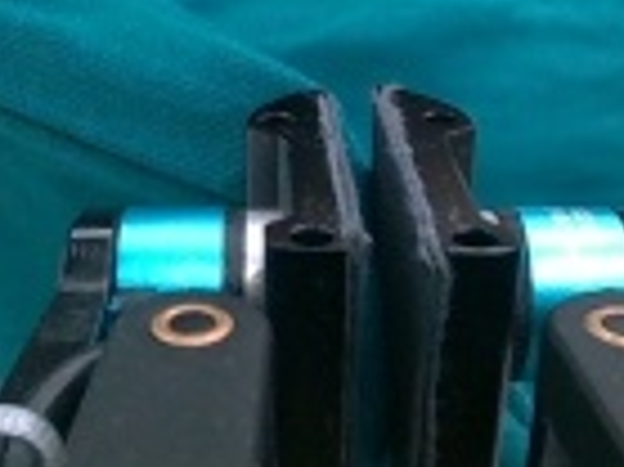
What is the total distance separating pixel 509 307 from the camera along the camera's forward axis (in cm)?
8.3

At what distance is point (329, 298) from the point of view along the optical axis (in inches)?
3.27

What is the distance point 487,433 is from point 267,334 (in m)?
0.026

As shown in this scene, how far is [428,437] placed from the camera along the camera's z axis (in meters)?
0.088

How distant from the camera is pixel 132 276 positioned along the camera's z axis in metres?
0.088

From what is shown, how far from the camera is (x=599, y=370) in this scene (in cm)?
7.0

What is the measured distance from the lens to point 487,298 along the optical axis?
8.2 centimetres

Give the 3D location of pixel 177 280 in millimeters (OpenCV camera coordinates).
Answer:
(-12, 4, 88)

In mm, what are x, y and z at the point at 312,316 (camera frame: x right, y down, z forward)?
(0, 7, 84)

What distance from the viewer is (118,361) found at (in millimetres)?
69

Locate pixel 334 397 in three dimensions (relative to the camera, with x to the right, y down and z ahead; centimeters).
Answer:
(0.2, 1.4, 8.6)

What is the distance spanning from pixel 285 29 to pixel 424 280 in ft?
0.604

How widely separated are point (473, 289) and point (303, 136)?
28mm

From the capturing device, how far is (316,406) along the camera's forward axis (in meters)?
0.086

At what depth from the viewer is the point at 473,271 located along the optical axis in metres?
0.081
